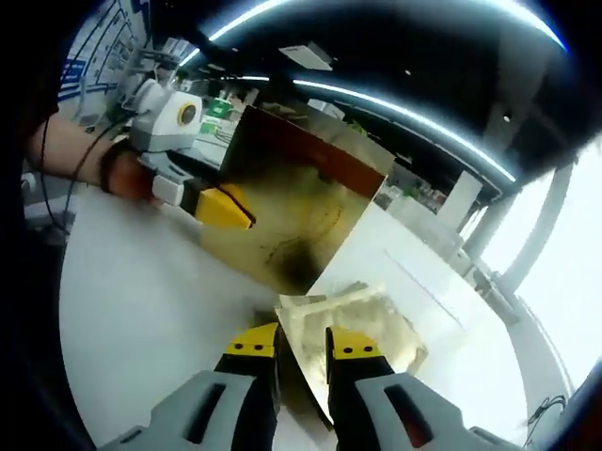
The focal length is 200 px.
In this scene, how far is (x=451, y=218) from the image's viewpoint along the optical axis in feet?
15.22

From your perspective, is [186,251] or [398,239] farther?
[398,239]

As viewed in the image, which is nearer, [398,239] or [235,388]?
[235,388]

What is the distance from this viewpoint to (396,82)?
2.64 metres

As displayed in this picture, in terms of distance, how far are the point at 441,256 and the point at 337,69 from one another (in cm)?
419.7

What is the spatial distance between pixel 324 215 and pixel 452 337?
367mm

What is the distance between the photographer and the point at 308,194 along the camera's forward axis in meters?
0.15

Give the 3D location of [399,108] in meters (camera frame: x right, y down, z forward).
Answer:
(1.940, -2.711, 3.451)

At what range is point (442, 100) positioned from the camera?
2.29 metres

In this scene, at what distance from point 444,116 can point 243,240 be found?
14.016ft

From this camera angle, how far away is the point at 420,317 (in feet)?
0.96

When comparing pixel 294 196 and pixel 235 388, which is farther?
pixel 294 196

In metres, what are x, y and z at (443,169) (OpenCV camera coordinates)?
(3.943, -1.860, 4.774)

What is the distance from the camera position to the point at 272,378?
0.06 metres

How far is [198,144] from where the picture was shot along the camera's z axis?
485 millimetres

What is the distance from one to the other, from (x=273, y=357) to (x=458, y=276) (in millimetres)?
1009

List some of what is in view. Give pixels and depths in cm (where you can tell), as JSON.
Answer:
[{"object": "pale mask", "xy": [372, 319]}, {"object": "mask box", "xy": [282, 211], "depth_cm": 16.3}]

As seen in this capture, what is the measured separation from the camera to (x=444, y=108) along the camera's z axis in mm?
2481
